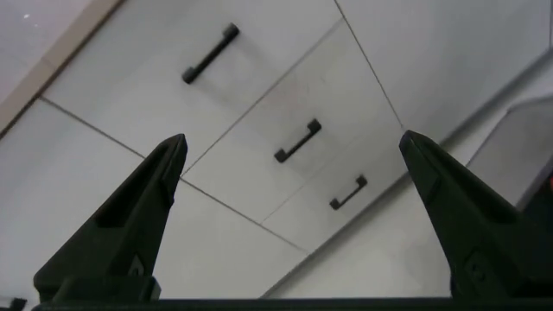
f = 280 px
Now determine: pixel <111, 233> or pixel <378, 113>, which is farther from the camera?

pixel <378, 113>

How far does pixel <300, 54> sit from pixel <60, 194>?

about 407 mm

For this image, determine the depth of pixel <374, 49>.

about 461 mm

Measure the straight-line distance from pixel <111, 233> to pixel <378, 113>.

about 528 mm

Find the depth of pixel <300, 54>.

about 421 mm

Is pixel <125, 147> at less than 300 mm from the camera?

nope

